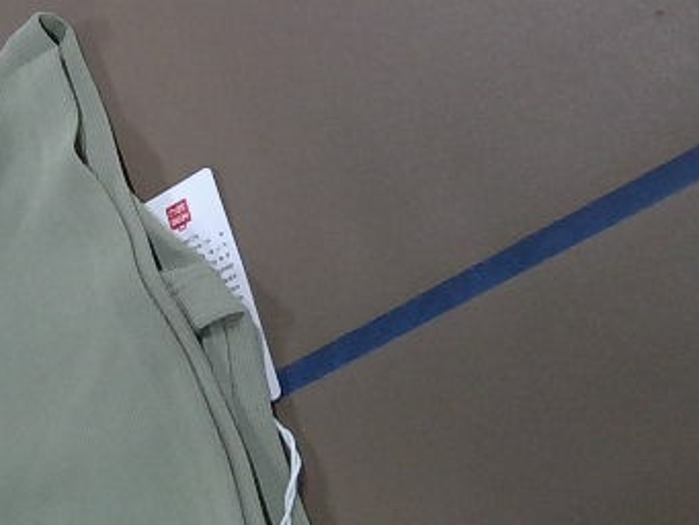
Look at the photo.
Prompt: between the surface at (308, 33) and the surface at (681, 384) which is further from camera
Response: surface at (308, 33)

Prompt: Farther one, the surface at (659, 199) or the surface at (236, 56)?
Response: surface at (236, 56)

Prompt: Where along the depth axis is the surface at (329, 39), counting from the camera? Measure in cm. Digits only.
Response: 37.1

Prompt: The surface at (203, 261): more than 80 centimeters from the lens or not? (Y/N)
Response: N

